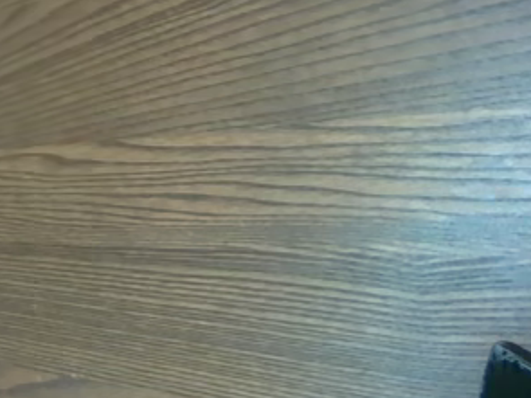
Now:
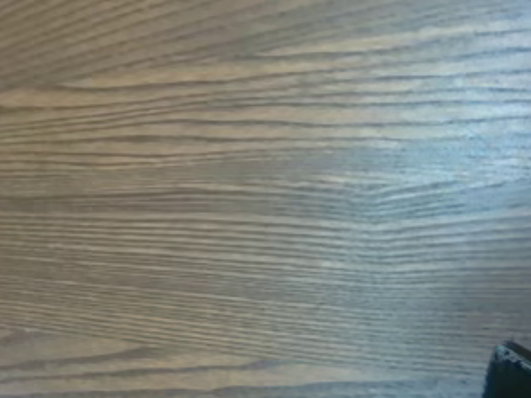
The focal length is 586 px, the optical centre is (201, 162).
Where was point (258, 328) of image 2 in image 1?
[302, 389]
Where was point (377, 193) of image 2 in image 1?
[425, 264]
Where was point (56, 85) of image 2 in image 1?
[117, 141]
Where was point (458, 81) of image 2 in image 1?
[507, 161]
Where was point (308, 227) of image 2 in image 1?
[356, 293]
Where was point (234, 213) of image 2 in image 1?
[284, 274]
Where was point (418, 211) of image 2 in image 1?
[466, 284]
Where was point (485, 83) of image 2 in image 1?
out of view
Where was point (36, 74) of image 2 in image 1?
[99, 130]
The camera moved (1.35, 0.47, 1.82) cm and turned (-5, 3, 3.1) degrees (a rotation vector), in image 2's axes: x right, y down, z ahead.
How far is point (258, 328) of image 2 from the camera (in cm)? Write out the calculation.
Match in image 1: (302, 389)
Lens distortion: small
With the camera's turn undone = (302, 389) rotated by (5, -3, -3.1) degrees = (279, 326)
Shift in x = 279 - 258 = 21 px
Pixels from centre = 279 - 201 = 78 px
Depth = (focal length * move right - pixels from centre * move ahead) / shift = (586 * 1.35 - 78 * 1.82) / 21 = (791.1 - 141.96) / 21 = 649.14 / 21 = 30.9 cm
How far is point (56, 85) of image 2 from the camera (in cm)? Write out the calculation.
Match in image 1: (117, 141)
Lens distortion: small
With the camera's turn undone = (117, 141) rotated by (5, -3, -3.1) degrees = (82, 95)
Shift in x = 82 - 56 = 26 px
Pixels from centre = 82 - 201 = -119 px
Depth = (focal length * move right - pixels from centre * move ahead) / shift = (586 * 1.35 - (-119) * 1.82) / 26 = (791.1 - (-216.58)) / 26 = 1007.68 / 26 = 38.8 cm
